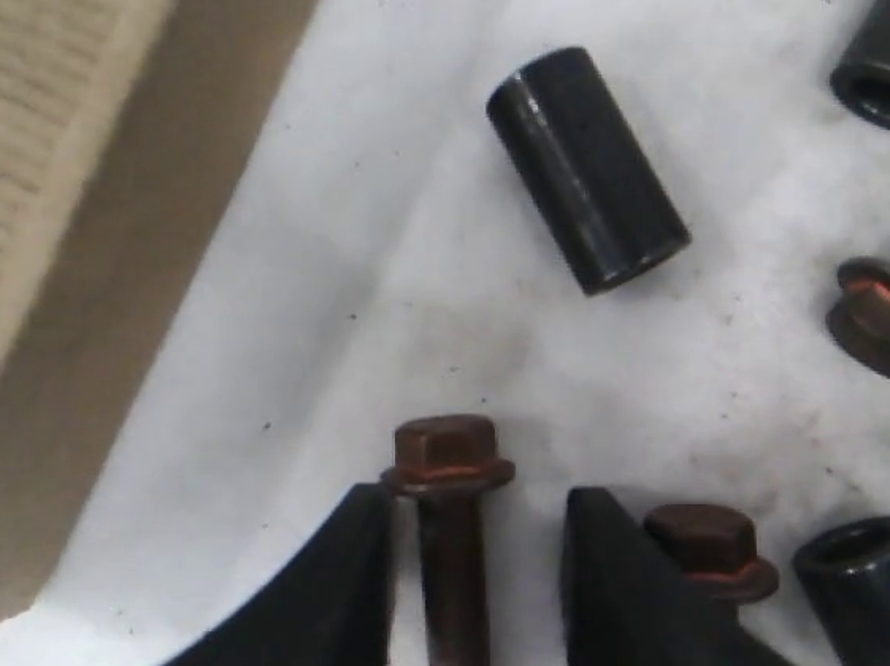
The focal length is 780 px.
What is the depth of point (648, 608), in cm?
8.2
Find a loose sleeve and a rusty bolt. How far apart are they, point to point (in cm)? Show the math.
Loose sleeve: pixel (589, 170), depth ≈ 11.3 cm
Rusty bolt: pixel (454, 582), depth ≈ 11.3 cm
Gap in the image plane ≈ 6.2 cm
Depth gap = 11.3 − 11.3 = 0.0 cm
Straight-line distance = √(gap in the image plane² + depth gap²) = √(6.2² + 0.0²) = 6.2 cm
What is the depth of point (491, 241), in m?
0.130
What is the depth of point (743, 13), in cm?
12.6
